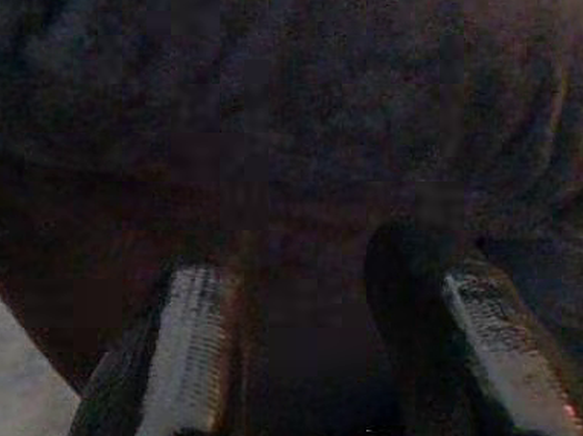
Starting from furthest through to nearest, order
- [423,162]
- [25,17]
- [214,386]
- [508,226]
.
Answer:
[508,226]
[423,162]
[25,17]
[214,386]

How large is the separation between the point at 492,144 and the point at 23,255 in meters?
0.194

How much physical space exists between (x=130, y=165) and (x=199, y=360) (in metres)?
0.106

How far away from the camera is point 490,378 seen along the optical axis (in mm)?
62

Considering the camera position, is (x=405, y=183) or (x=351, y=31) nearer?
(x=351, y=31)

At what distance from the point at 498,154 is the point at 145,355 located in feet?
0.404

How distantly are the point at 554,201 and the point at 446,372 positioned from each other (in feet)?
0.440

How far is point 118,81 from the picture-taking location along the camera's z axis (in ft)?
0.442

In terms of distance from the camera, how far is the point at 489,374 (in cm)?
6.2

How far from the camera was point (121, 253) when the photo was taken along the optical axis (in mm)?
254

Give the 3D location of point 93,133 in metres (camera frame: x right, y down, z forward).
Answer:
(-0.049, -0.021, 0.150)

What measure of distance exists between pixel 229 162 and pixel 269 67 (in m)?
0.029

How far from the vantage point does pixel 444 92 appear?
0.478ft

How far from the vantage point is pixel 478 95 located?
14.9 cm

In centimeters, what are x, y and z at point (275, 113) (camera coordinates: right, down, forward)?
(-0.4, -2.4, 14.3)

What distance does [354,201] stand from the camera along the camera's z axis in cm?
16.9

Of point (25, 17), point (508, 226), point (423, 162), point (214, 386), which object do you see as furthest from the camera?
point (508, 226)

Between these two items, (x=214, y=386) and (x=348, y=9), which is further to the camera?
(x=348, y=9)

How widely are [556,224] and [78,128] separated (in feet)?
0.480

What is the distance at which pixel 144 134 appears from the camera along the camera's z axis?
0.148m

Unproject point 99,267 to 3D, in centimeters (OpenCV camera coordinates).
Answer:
(-8.2, 2.2, 26.2)

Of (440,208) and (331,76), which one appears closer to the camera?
(331,76)

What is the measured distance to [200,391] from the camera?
0.202ft
